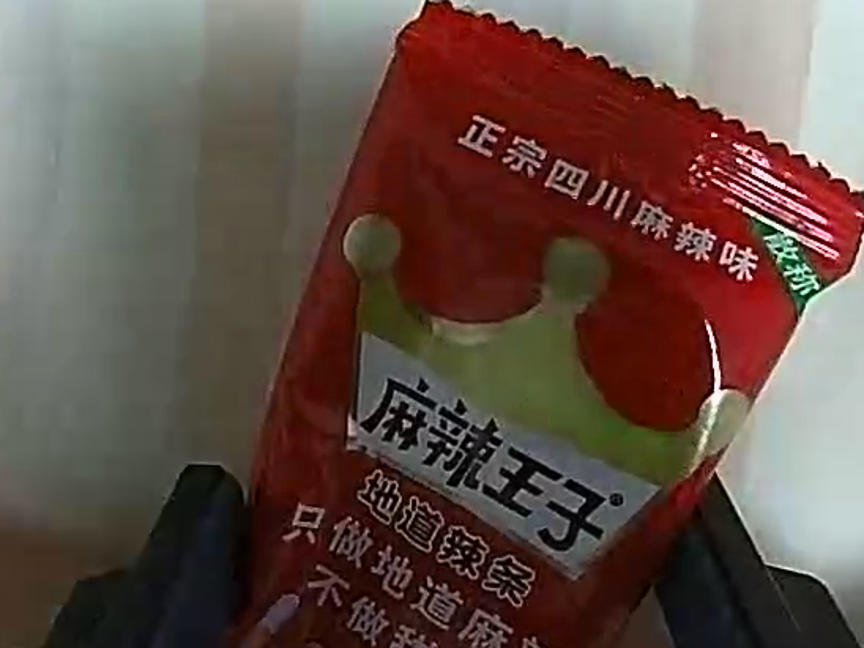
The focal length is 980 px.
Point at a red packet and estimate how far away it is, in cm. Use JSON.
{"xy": [562, 281], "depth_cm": 8.9}
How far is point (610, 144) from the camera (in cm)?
8.8
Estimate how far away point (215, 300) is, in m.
0.120
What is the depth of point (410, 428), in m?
0.095
